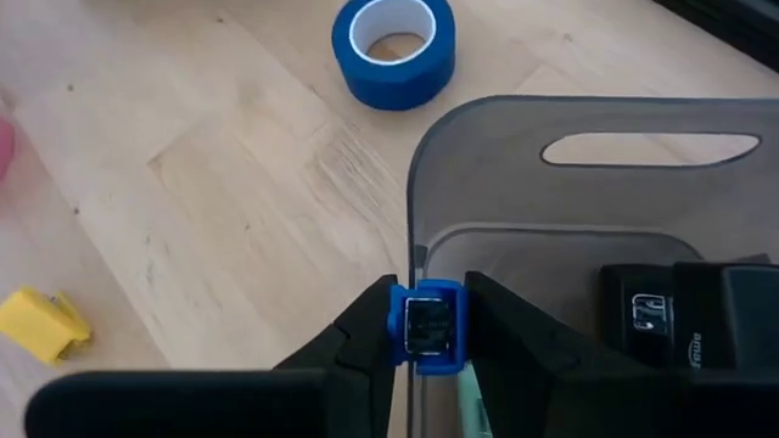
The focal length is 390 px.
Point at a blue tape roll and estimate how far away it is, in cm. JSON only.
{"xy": [396, 84], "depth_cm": 18.2}
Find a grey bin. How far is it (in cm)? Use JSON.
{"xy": [526, 219], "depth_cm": 16.4}
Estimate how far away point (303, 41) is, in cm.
22.5
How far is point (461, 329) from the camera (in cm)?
8.6
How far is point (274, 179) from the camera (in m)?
0.200
